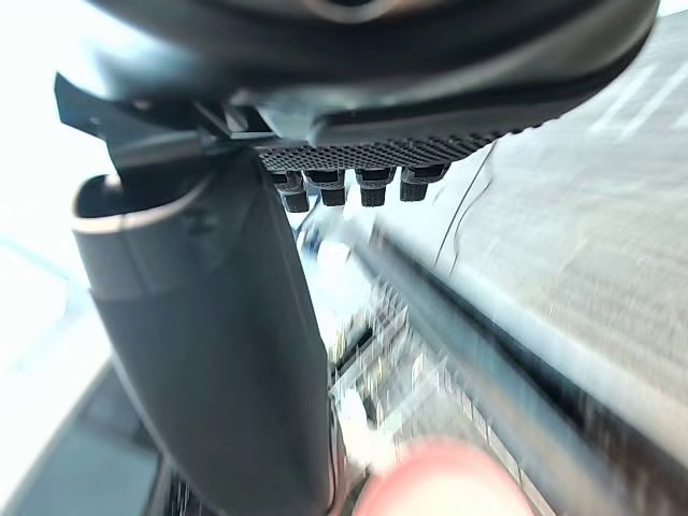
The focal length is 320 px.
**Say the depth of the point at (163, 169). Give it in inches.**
2.0 inches

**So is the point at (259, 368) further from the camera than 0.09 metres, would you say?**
no

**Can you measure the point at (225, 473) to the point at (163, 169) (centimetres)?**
6.2 centimetres

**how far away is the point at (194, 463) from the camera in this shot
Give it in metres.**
0.065 metres

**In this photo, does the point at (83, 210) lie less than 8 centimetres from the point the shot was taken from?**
yes

